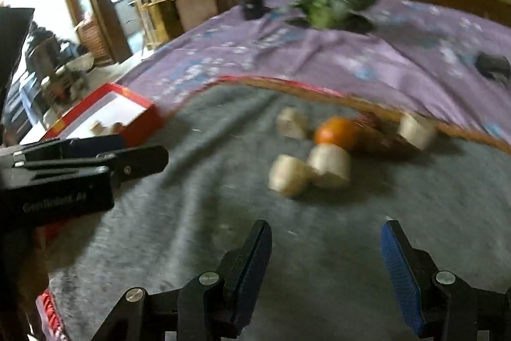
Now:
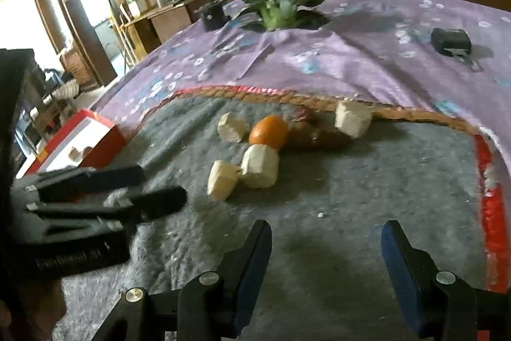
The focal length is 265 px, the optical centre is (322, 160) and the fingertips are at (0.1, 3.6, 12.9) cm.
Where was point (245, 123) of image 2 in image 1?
[307, 121]
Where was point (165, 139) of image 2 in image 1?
[212, 125]
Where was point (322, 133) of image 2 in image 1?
[393, 141]
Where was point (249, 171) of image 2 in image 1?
[324, 171]
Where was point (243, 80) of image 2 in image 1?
[297, 76]
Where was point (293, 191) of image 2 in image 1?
[360, 194]
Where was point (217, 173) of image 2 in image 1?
[289, 169]
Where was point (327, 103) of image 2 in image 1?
[387, 111]
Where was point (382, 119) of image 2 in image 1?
[442, 134]
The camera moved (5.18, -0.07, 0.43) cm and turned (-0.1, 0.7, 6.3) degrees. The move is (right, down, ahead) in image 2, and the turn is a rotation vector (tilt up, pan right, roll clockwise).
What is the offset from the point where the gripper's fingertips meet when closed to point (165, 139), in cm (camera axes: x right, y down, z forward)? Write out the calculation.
Same point in image 1: (212, 125)
Lens distortion: too large to triangulate
Depth ≈ 26.2 cm
Right of the camera ≈ -17.8 cm
Down from the camera ≈ -2.4 cm
Offset = (right, down, depth) − fingertips = (-17.8, -2.4, 26.2) − (0.1, 3.6, 12.9) = (-17.9, -6.0, 13.3) cm
Between the fingers? no
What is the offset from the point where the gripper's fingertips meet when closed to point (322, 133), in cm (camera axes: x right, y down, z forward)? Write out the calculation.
Same point in image 1: (393, 141)
Lens distortion: small
With the camera's turn undone = (393, 141) rotated by (0.1, -0.7, -6.3) degrees = (387, 133)
Disparity in x = 387 − 322 = 65 px
Pixels from centre = 387 − 322 = 65 px
Depth = (focal length × move right − pixels from centre × move ahead) ÷ disparity = (265 × 5.18 − 65 × 0.43) ÷ 65 = (1372.7 − 27.95) ÷ 65 = 1344.75 ÷ 65 = 20.7 cm
Right of the camera = (x − centre x) × depth ÷ focal length = (322 − 322) × 20.7 ÷ 265 = 0.0 cm
Down from the camera = (y − centre y) × depth ÷ focal length = (133 − 160) × 20.7 ÷ 265 = -2.1 cm
Offset = (right, down, depth) − fingertips = (0.0, -2.1, 20.7) − (0.1, 3.6, 12.9) = (-0.1, -5.7, 7.8) cm
Between the fingers? no
